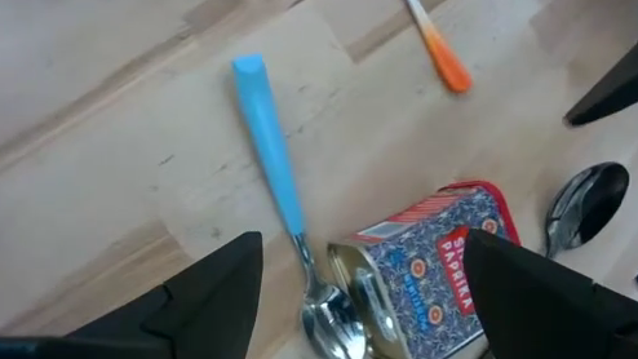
Which object has the greater depth, the tin at [425, 286] or the spot at [412, 89]? Tell me briefly. I'd go with the spot at [412, 89].
For this image, determine the depth of the blue-handled spoon at [279, 190]. Tell me briefly. 20.0 centimetres.
between the spot at [553, 82] and the spot at [205, 238] which is further from camera
Tell me briefly. The spot at [553, 82] is further away.
Camera distance of the spot at [537, 150]? Tell me briefly. 27.5 centimetres or so.
For the spot at [60, 146] and the spot at [212, 31], which is farther from the camera? Tell me briefly. The spot at [212, 31], it's more distant.
Estimate the distance from the camera to the spot at [60, 5]. Tell me briefly. Close to 17.7 centimetres.
